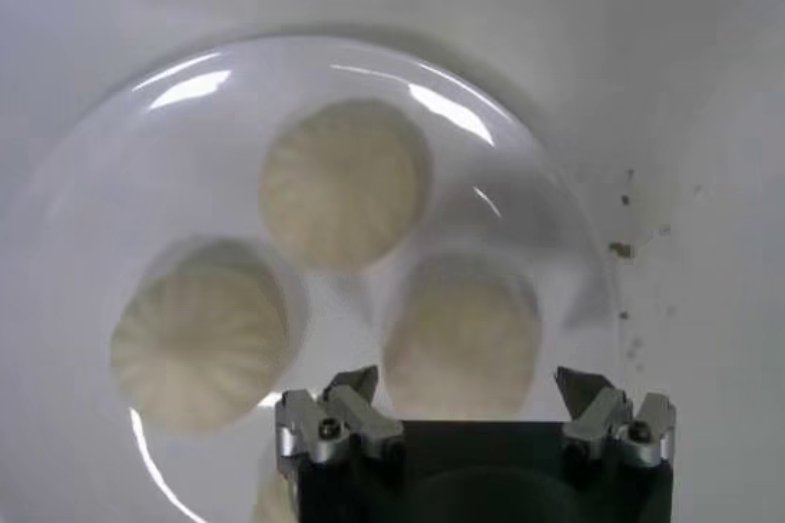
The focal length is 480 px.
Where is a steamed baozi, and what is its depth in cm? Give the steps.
Pixel: (460, 336)
Edge pixels: (384, 349), (537, 349)
Apparent size = 537 - 384 = 153 px
Real size ≈ 8.5 cm
Distance from the camera = focal length · real size / apparent size = 480 · 8.5 / 153 = 26.7 cm
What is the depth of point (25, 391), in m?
0.233
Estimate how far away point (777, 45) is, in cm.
29.1
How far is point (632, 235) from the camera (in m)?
0.277
